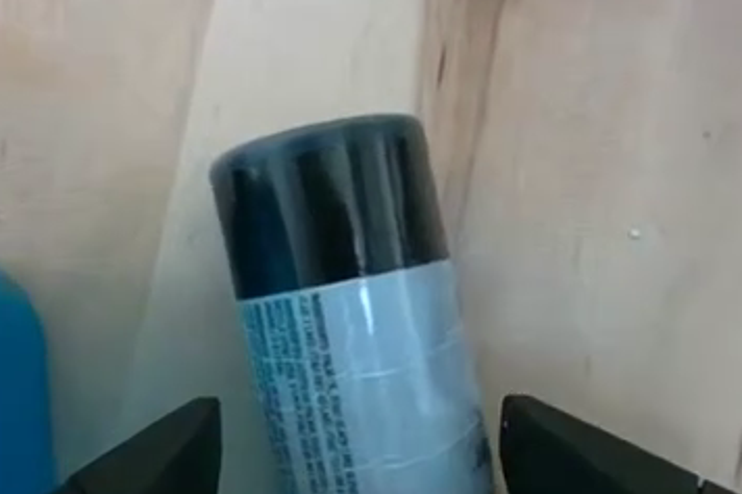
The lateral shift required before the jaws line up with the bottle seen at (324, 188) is 0.7 cm to the left.
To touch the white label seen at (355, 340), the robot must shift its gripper 0.3 cm to the left, 2.1 cm up and 1.7 cm back.
